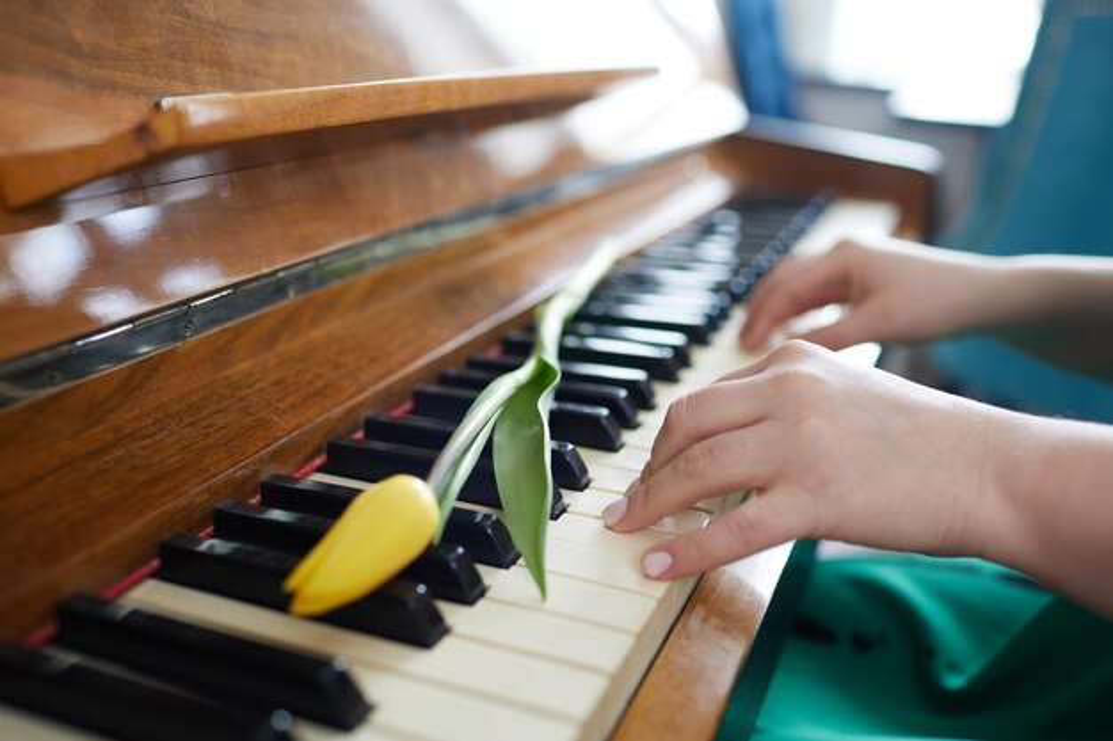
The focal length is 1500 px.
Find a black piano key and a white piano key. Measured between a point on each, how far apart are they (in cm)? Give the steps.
Black piano key: at (214, 663), depth ≈ 39.2 cm
White piano key: at (392, 654), depth ≈ 40.0 cm
Offset in the image plane ≈ 4.6 cm
Depth offset = 40.0 − 39.2 = 0.8 cm
Straight-line distance = √(offset in the image plane² + depth offset²) = √(4.6² + 0.8²) = 4.7 cm
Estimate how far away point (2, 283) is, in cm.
41.4
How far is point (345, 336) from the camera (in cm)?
54.5
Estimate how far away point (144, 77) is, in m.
0.46
